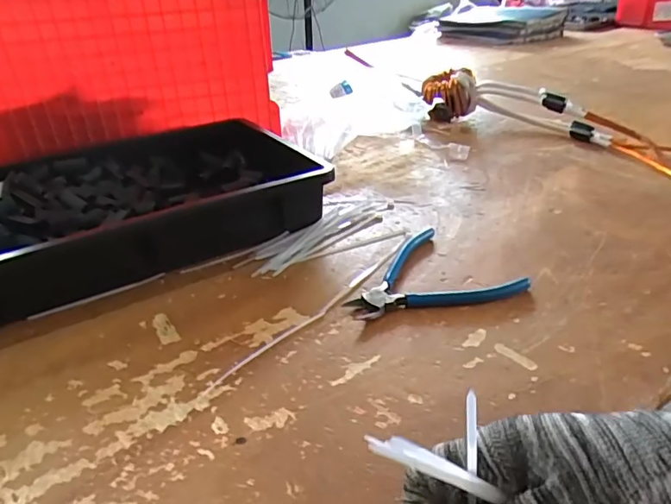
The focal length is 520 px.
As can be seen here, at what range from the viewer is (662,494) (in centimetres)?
18.8

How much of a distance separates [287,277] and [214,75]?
1.087ft

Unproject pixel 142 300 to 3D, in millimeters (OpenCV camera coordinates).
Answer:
(-165, 42, 441)

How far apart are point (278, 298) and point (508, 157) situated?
404 mm

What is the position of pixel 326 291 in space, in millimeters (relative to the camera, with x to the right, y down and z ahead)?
(-8, 34, 445)

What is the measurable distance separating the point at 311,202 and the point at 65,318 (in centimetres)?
24.5

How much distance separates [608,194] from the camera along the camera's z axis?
1.886 ft

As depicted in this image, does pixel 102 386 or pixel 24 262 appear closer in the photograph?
pixel 102 386

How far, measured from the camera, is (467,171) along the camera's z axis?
647 millimetres

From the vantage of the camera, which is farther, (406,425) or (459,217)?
(459,217)

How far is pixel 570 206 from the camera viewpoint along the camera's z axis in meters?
0.551

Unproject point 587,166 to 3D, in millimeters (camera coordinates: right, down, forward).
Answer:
(315, -106, 644)

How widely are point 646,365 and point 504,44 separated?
3.992 ft

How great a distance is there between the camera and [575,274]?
443mm

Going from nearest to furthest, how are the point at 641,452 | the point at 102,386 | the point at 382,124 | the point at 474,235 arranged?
the point at 641,452 → the point at 102,386 → the point at 474,235 → the point at 382,124

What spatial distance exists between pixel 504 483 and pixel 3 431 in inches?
11.84

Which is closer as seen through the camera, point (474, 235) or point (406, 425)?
point (406, 425)

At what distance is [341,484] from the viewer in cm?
28.3

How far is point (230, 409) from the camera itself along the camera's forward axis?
0.333 metres

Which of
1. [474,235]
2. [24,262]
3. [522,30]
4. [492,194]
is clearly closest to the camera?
[24,262]

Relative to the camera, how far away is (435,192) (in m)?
0.604

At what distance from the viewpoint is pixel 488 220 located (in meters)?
0.541

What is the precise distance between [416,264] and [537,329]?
0.415 ft
